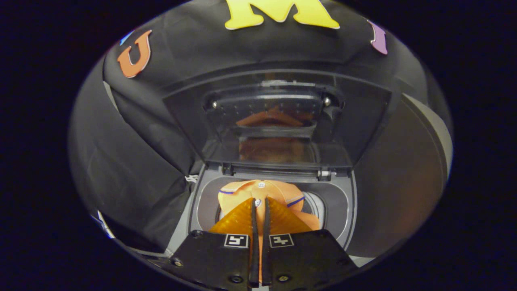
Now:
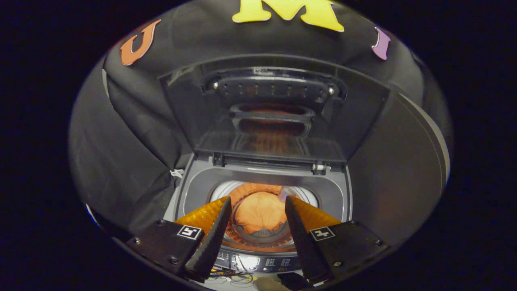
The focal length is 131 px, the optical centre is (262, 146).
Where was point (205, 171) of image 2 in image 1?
[215, 180]
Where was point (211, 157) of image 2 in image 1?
[220, 166]
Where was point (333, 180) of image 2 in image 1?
[337, 185]
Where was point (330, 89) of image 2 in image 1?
[326, 100]
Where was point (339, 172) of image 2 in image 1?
[345, 177]
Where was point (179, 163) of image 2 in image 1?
[194, 169]
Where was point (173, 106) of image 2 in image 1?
[180, 123]
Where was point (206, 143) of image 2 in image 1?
[215, 154]
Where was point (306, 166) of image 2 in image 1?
[312, 173]
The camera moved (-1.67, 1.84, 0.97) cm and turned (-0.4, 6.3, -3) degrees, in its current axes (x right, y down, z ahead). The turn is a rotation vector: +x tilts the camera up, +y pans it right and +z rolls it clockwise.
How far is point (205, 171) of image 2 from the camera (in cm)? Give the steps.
Same point in image 1: (215, 180)
Lens distortion: too large to triangulate
Estimated depth: about 24.2 cm
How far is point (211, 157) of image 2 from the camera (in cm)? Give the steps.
Same point in image 1: (220, 166)
Lens distortion: small
With the camera's turn undone = (220, 166) rotated by (0.4, -6.3, 3) degrees = (202, 163)
Parallax in x = 202 - 211 = -9 px, too small to triangulate
Estimated depth: about 25.2 cm
